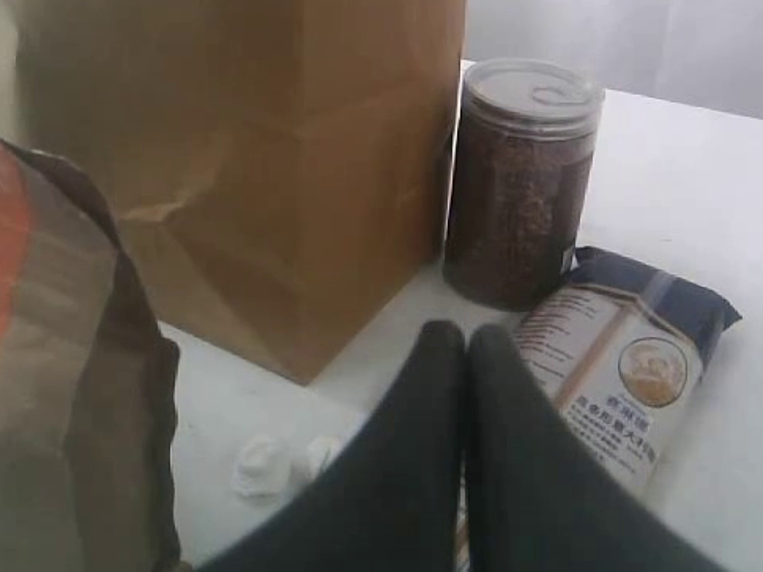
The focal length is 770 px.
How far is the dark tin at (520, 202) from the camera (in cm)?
42.5
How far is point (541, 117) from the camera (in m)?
0.379
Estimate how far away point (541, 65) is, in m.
0.432
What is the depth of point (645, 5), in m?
0.762
